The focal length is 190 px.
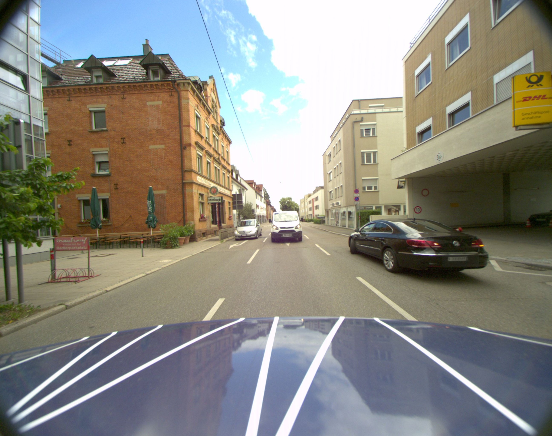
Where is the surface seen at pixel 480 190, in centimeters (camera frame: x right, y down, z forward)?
(1515, -223, 1447)

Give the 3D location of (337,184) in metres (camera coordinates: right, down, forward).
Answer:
(7.85, -4.61, 25.10)

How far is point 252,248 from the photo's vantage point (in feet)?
36.8

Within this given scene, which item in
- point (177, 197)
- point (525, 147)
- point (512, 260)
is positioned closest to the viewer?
point (512, 260)

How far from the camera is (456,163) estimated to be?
1002 centimetres

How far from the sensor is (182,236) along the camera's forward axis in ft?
40.4

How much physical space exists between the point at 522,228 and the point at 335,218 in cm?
1669

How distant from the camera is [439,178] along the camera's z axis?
14.5 meters

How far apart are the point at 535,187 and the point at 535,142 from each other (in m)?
11.9

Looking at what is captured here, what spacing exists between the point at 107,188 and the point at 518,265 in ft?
70.6

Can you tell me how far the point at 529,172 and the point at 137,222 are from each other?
28607mm

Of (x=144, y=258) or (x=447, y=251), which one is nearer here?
(x=447, y=251)

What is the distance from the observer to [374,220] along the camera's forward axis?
14.8m

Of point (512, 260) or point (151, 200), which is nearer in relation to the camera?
point (512, 260)

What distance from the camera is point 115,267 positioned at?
7489 millimetres

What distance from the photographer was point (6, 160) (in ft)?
10.9

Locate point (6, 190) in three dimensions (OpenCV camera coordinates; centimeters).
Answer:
(-476, -53, 341)

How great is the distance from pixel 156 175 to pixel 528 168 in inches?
989

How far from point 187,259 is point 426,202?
16647mm

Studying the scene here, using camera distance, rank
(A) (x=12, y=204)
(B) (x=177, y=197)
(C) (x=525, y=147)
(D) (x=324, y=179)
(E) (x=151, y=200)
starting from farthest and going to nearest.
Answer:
(D) (x=324, y=179), (B) (x=177, y=197), (E) (x=151, y=200), (C) (x=525, y=147), (A) (x=12, y=204)

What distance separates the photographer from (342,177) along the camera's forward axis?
899 inches

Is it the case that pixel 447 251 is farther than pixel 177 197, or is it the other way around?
pixel 177 197

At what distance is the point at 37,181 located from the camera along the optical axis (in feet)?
12.3
